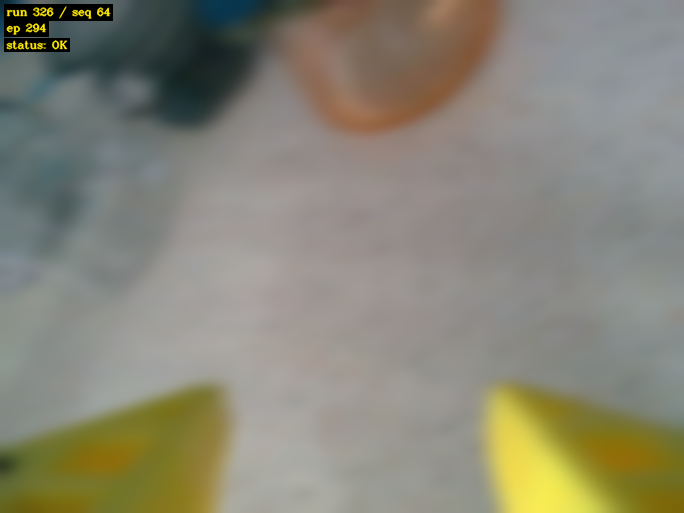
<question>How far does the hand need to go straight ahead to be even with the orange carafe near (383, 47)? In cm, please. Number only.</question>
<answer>19.6</answer>
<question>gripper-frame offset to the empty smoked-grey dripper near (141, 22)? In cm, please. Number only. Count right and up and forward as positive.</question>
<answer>(-10.8, 6.2, 19.3)</answer>
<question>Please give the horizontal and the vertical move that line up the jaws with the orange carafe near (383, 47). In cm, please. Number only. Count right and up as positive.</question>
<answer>(1.6, 4.9)</answer>
